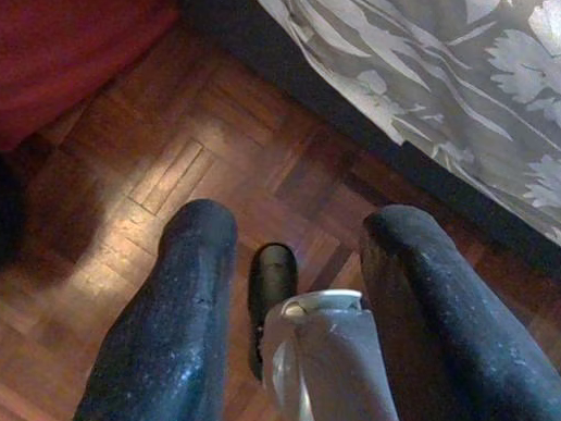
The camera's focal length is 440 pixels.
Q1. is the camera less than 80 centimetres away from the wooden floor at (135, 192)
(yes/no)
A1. Yes.

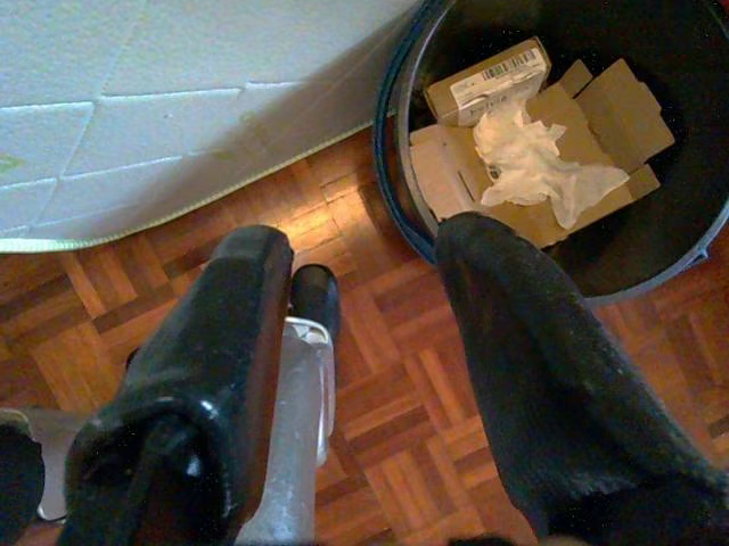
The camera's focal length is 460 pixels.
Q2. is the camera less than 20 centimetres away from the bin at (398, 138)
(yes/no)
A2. No.

